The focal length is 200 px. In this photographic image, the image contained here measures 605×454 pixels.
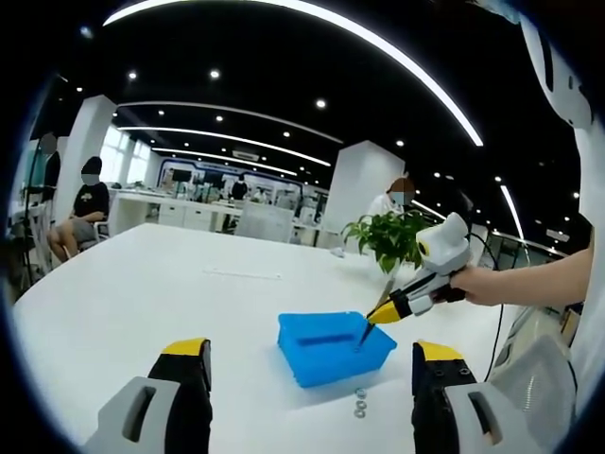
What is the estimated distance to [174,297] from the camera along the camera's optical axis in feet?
1.10

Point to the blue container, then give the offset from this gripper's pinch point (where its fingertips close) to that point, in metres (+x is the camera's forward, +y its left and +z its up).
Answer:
(321,364), offset (0.101, -0.007, -0.088)

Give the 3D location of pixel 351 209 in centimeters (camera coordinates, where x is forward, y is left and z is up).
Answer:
(320.3, -61.9, 60.1)

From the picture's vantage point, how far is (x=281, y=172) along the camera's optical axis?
485.7 cm

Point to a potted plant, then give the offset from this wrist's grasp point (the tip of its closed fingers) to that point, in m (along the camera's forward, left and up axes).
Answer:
[393, 236], offset (0.591, -0.297, 0.093)

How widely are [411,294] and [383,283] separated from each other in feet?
1.97

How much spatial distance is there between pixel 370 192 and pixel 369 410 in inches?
129.14

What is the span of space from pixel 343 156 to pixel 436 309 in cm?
362.3

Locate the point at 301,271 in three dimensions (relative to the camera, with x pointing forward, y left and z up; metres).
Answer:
(0.743, 0.046, -0.097)

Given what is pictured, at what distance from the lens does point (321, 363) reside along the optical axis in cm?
21.8

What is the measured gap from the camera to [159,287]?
1.137 ft

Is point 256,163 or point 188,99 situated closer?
point 188,99

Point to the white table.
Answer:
[143,312]

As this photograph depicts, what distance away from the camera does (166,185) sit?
4.20m

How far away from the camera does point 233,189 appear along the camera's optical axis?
15.370 ft

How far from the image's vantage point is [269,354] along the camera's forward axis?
0.908ft

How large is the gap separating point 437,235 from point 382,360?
0.22 metres

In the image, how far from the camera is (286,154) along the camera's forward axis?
4694mm

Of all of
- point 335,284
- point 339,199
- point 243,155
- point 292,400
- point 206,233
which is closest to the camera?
point 292,400
